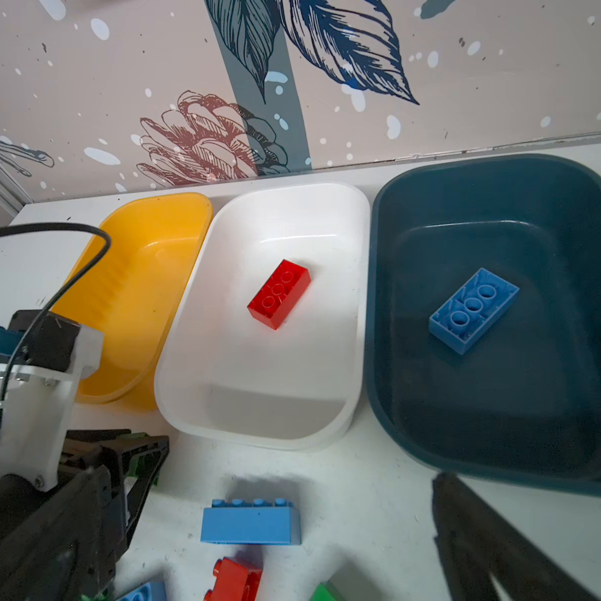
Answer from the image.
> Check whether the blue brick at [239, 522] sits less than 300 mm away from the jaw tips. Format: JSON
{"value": true}
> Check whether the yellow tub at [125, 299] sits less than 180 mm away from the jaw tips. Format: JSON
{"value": false}
